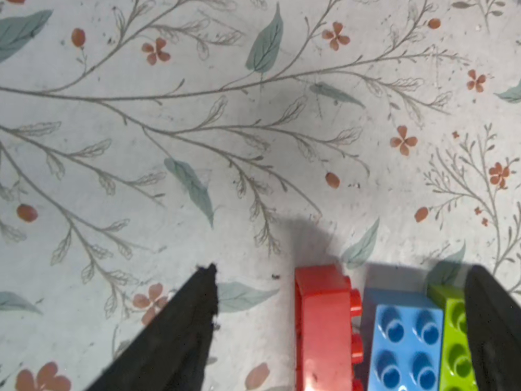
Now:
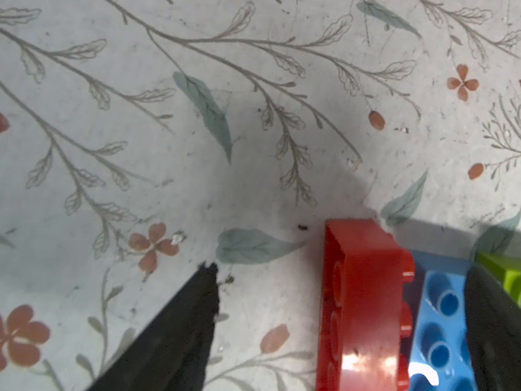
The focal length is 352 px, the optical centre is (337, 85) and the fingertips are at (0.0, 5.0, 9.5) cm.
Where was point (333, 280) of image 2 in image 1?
[295, 319]
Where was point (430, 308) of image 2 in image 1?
[382, 337]
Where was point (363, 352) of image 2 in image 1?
[321, 377]
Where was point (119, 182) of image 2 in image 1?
[123, 253]
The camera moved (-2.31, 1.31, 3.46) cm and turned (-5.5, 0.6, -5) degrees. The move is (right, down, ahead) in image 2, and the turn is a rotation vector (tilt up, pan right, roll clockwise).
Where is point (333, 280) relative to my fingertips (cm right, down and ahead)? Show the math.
Match in image 1: (295, 319)
Lens distortion: small
Corrected for the turn = (295, 319) rotated by (5.5, -0.6, 5) degrees = (276, 269)
Shift in x = 276 - 333 = -57 px
Pixels from centre = 276 - 337 = -61 px
Depth = (focal length · move right - pixels from centre · move ahead) / shift = (352 · (-2.31) - (-61) · 3.46) / (-57) = (-813.12 - (-211.06)) / (-57) = -602.06 / (-57) = 10.6 cm
Right of the camera ≈ -0.1 cm
Down from the camera ≈ 5.5 cm
From the fingertips = (right, down, depth) - fingertips = (-0.1, 5.5, 10.6) - (0.0, 5.0, 9.5) = (-0.1, 0.5, 1.1) cm
Would closing now pinch that exact spot? maybe
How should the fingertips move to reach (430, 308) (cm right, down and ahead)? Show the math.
Match in image 1: (382, 337)
Lens distortion: small
Corrected for the turn = (382, 337) rotated by (5.5, -0.6, 5) degrees = (356, 291)
Shift in x = 356 - 430 = -74 px
Pixels from centre = 356 - 337 = 19 px
Depth = (focal length · move right - pixels from centre · move ahead) / shift = (352 · (-2.31) - 19 · 3.46) / (-74) = (-813.12 - 65.74) / (-74) = -878.86 / (-74) = 11.9 cm
Right of the camera ≈ 3.1 cm
Down from the camera ≈ 7.1 cm
From the fingertips = (right, down, depth) - fingertips = (3.1, 7.1, 11.9) - (0.0, 5.0, 9.5) = (3.1, 2.1, 2.4) cm
Would closing now pinch that exact spot? no
